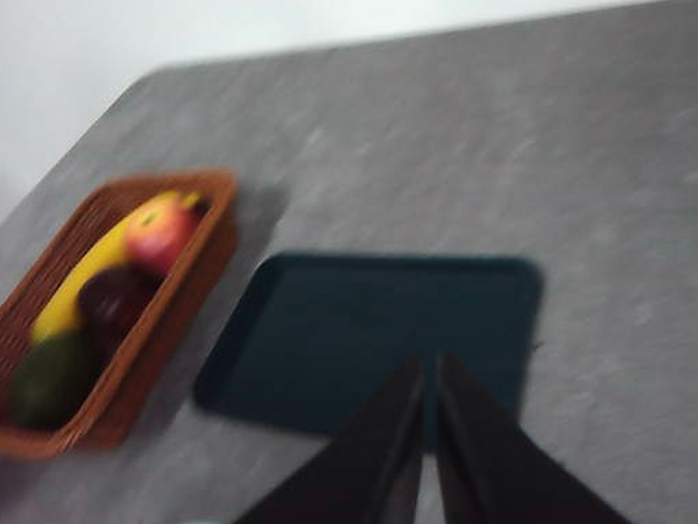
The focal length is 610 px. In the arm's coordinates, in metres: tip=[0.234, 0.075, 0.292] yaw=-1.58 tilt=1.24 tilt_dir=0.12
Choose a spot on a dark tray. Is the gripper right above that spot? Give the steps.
Dark tray: pixel (376, 337)
Spot straight below the gripper: below the image
Offset right in the image ≈ -0.136 m
Offset up in the image ≈ 0.230 m
Image right, in the arm's axes = (cos(yaw), sin(yaw)) = (cos(-1.58), sin(-1.58)) = (-0.009, -1.000)
Image up, in the arm's axes = (-sin(yaw), cos(yaw)) = (1.000, -0.009)
Move = offset right · image right + offset up · image up = -0.136 · (-0.009, -1.000) + 0.230 · (1.000, -0.009) = (0.231, 0.134) m
Target = tip + move = (0.234, 0.075) + (0.231, 0.134) = (0.465, 0.209) m
Length of the move = √(0.231² + 0.134²) = 0.267 m
Lined up (within 0.02 m)? 0.267 ≥ 0.02, so no
